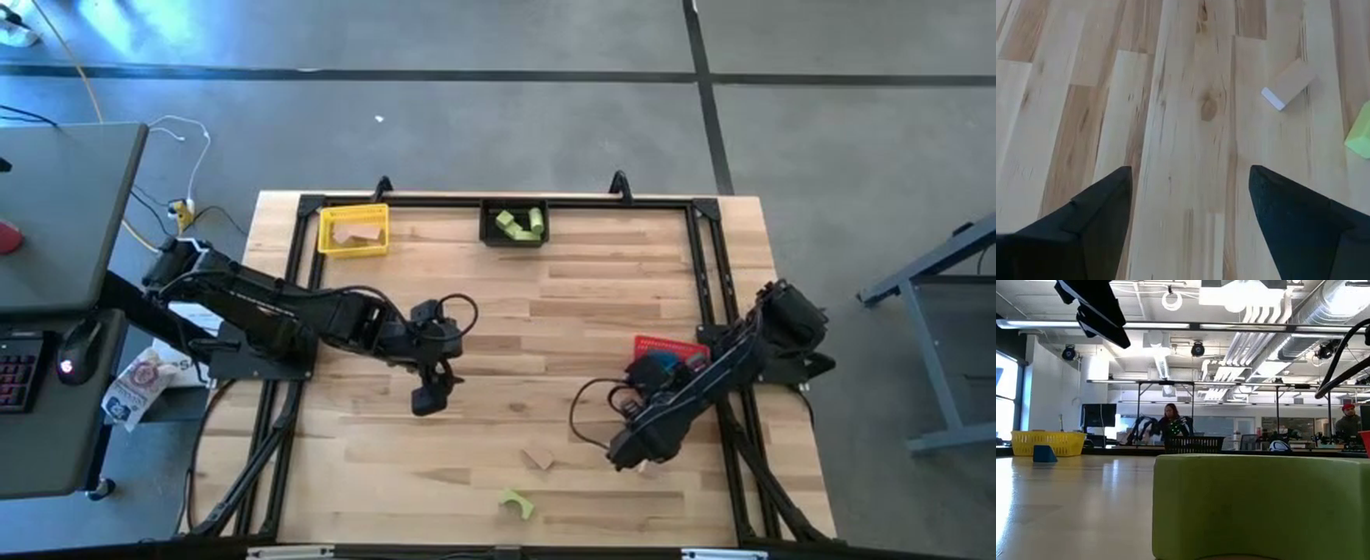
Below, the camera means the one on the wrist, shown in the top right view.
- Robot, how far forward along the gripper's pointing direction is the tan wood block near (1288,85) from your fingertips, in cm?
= 20.3
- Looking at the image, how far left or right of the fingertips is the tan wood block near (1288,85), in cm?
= right by 12.2
